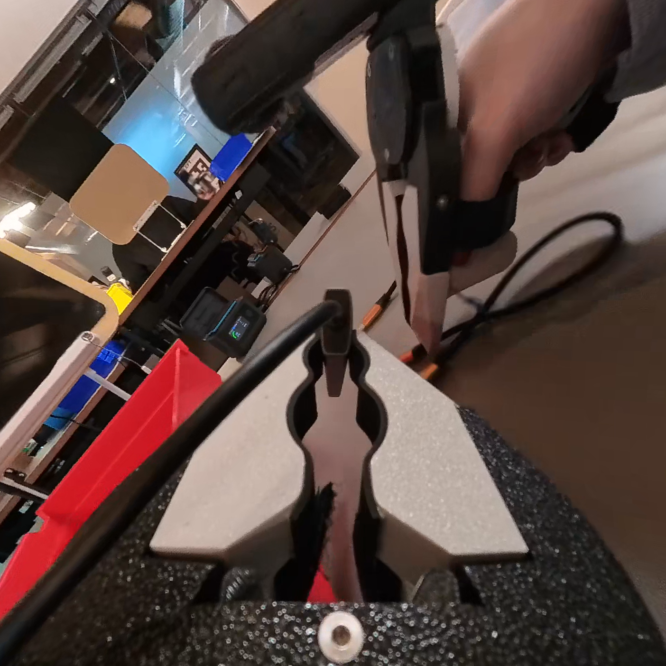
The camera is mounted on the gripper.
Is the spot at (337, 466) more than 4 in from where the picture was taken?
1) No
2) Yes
2
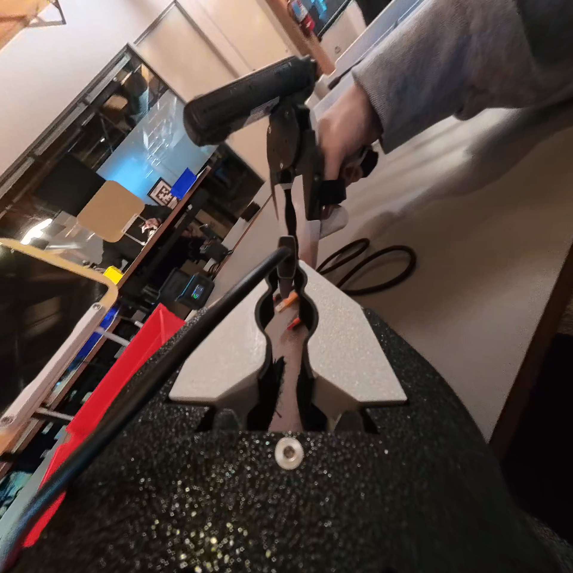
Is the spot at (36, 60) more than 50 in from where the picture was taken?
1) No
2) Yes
2
